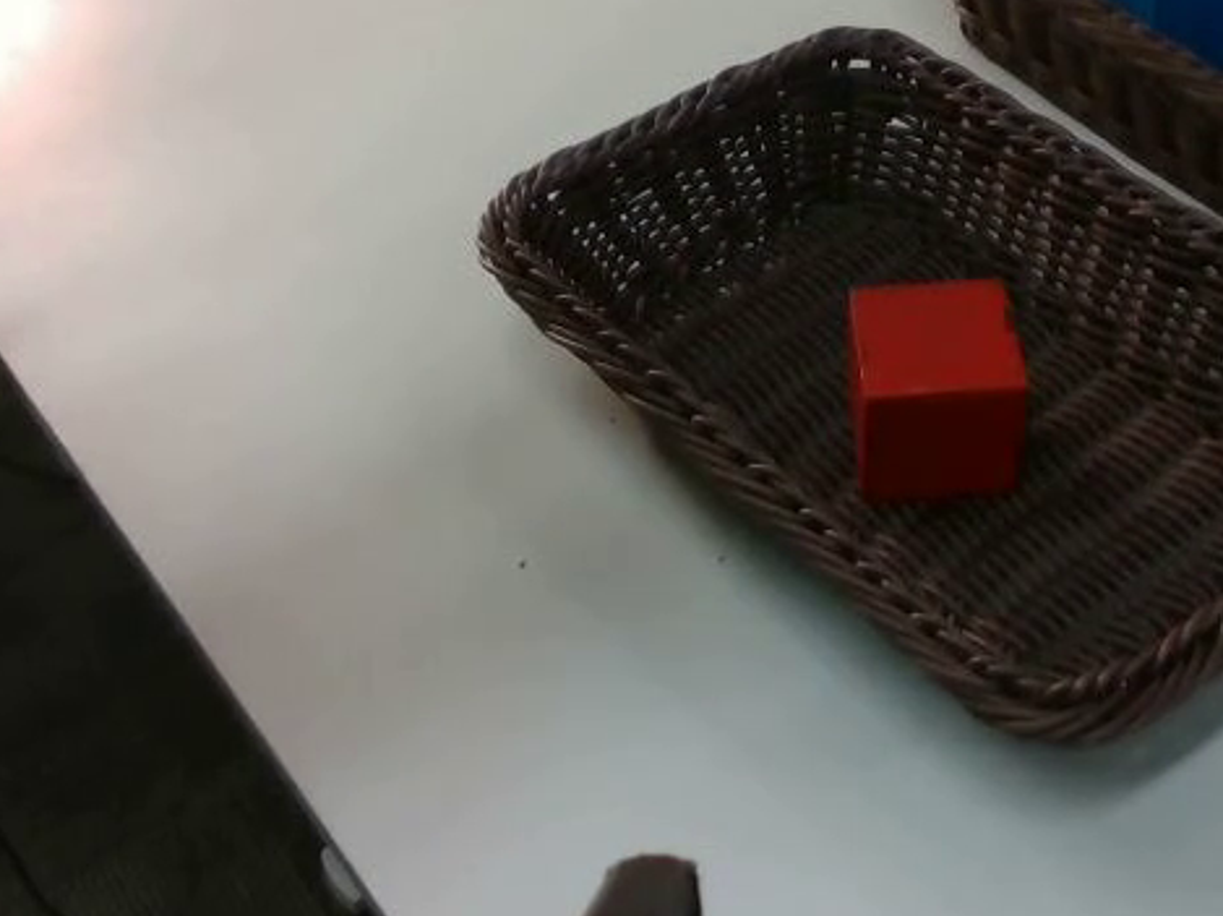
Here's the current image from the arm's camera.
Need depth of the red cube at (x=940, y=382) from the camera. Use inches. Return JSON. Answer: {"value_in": 18.9}
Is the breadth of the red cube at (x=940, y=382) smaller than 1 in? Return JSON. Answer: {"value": false}
